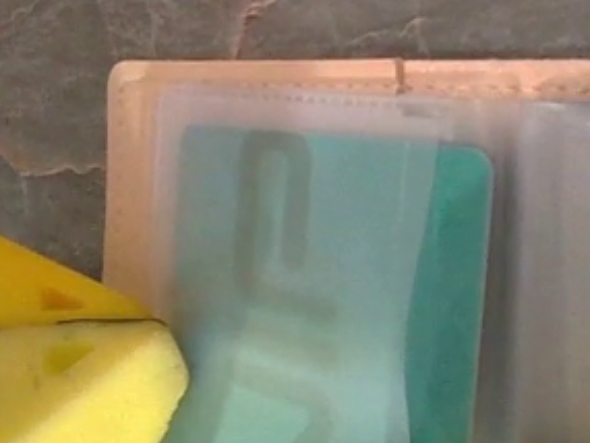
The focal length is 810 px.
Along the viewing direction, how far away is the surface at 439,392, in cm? Roughly 9.8 cm.
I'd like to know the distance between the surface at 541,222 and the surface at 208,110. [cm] Roughly 5.8 cm.
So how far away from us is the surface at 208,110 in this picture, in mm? Roughly 126 mm.
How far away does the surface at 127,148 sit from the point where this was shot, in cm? Roughly 14.1 cm.
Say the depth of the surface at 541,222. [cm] Roughly 8.8 cm.
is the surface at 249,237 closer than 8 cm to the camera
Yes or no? No.
